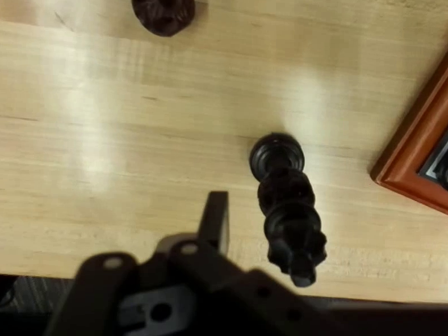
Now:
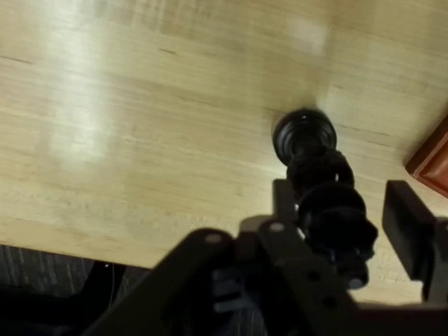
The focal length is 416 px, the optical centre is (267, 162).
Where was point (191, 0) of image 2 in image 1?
[164, 55]
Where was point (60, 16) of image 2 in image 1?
[56, 79]
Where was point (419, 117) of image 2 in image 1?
[375, 130]
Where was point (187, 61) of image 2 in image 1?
[167, 104]
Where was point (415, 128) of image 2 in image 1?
[373, 140]
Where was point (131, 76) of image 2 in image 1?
[121, 122]
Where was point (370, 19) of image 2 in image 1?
[319, 52]
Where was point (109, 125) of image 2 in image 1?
[107, 165]
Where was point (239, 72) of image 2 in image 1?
[213, 109]
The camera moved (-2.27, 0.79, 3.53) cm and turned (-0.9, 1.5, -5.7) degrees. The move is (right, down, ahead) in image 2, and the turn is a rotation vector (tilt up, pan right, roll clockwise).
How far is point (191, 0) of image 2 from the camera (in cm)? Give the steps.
Same point in image 1: (164, 55)
Lens distortion: small
With the camera's turn undone = (164, 55) rotated by (0.9, -1.5, 5.7) degrees = (164, 37)
Parallax in y = 37 - 0 = 37 px
Pixels from centre = 37 - 162 = -125 px
Depth = (focal length × move down - pixels from centre × move ahead) / parallax = (416 × 0.79 - (-125) × 3.53) / 37 = (328.64 - (-441.25)) / 37 = 769.89 / 37 = 20.8 cm
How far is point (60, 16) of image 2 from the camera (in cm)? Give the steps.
Same point in image 1: (56, 79)
Lens distortion: small
With the camera's turn undone = (56, 79) rotated by (0.9, -1.5, 5.7) degrees = (51, 50)
Parallax in y = 50 - 16 = 34 px
Pixels from centre = 50 - 162 = -112 px
Depth = (focal length × move down - pixels from centre × move ahead) / parallax = (416 × 0.79 - (-112) × 3.53) / 34 = (328.64 - (-395.36)) / 34 = 724 / 34 = 21.3 cm
